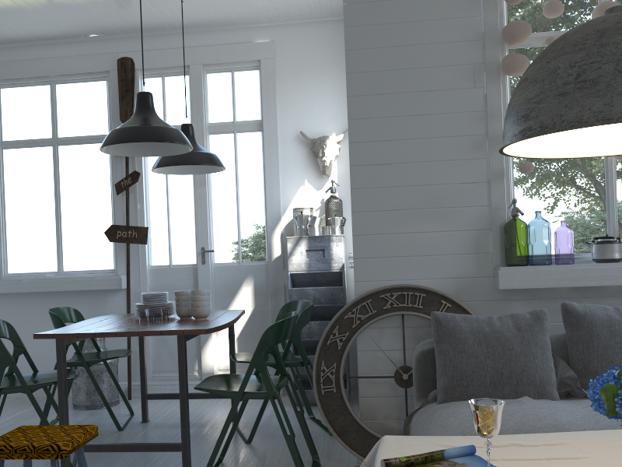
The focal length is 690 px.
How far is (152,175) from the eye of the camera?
7.02 metres

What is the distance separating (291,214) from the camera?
22.4 ft

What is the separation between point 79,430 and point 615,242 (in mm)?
3182

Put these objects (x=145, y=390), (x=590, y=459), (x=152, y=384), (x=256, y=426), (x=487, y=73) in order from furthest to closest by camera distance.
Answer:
(x=152, y=384) → (x=145, y=390) → (x=256, y=426) → (x=487, y=73) → (x=590, y=459)

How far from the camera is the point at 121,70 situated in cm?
695

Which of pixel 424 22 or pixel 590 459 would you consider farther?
pixel 424 22

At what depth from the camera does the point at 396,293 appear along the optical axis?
434cm

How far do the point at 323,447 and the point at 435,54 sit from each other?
2.73 meters

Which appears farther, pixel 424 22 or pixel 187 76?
pixel 187 76

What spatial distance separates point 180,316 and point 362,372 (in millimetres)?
1399

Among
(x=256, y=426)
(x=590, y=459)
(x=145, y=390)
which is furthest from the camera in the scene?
(x=145, y=390)

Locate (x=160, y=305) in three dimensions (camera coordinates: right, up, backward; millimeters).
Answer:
(-1094, -522, -4952)

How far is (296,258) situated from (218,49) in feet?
7.66

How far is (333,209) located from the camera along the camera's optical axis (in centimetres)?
659

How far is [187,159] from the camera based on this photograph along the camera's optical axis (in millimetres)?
5735

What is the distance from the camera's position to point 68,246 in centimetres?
706

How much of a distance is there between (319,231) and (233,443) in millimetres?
2219

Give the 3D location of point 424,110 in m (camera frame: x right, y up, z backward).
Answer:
(0.72, 0.77, -4.42)

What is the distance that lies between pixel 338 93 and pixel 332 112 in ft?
0.65

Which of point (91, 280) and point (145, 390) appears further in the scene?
point (91, 280)

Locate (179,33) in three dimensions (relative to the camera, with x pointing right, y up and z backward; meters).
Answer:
(-1.33, 2.01, -6.98)

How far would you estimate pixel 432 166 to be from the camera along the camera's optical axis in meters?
4.41

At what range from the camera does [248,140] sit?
6.95m
